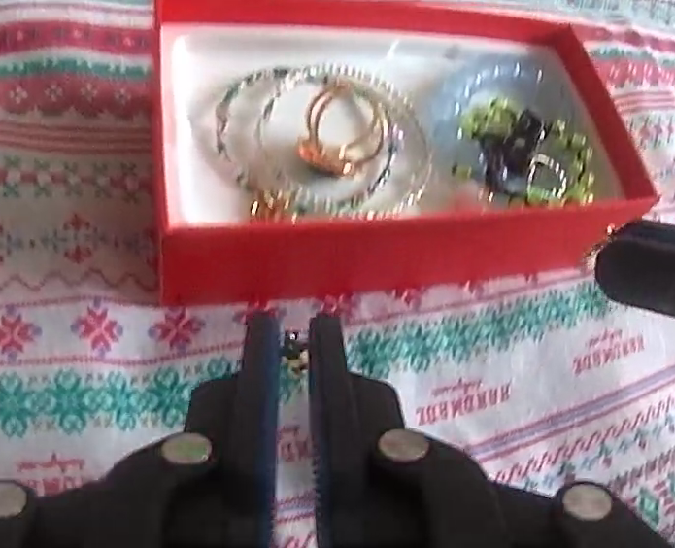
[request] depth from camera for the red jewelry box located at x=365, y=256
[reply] 18.7 cm or so.
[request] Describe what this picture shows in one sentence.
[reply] Black gripper jaws are in front of an open red box with a white inside that holds bracelets and other jewelry, all on a patterned festive cloth.
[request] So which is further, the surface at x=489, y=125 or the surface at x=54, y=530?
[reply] It would be the surface at x=489, y=125.
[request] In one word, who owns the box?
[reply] Unknown
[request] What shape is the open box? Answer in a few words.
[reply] Rectangular with low sides
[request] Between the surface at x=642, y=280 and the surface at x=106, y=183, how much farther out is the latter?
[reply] Close to 5.7 cm.
